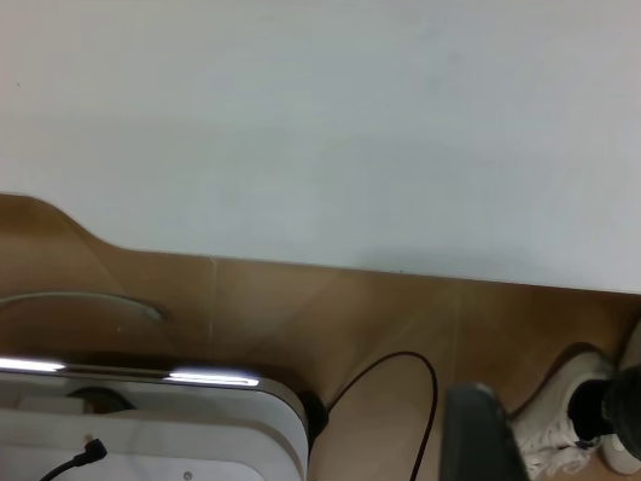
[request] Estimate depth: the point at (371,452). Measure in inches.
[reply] 44.2
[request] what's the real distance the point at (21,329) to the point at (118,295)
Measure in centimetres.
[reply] 15.0
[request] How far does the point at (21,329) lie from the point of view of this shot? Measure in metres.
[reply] 1.088
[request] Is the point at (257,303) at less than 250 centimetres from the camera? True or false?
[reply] true
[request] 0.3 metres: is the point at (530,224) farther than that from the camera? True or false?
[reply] true
